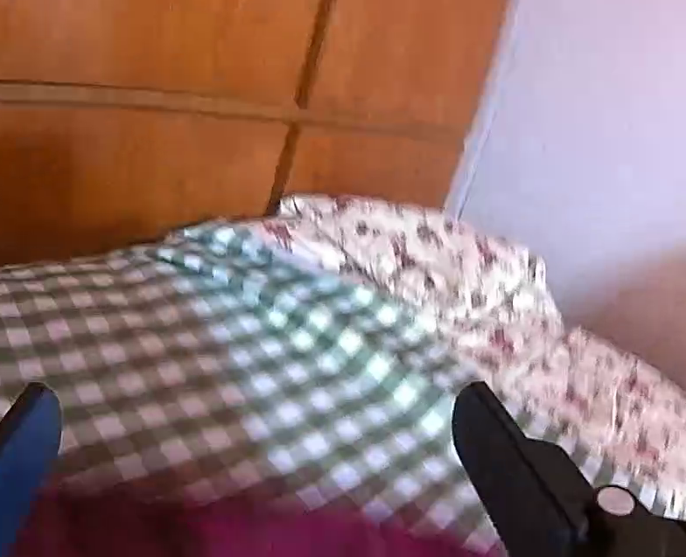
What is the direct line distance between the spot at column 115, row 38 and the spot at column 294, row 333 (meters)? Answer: ~0.270 meters
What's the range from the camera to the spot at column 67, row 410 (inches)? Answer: ~10.6 inches
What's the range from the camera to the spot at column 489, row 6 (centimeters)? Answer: ~67.5 centimeters
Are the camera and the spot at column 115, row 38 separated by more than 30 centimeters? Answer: yes
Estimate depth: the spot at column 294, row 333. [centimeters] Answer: ~40.2 centimeters
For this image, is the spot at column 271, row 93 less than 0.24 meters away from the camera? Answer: no
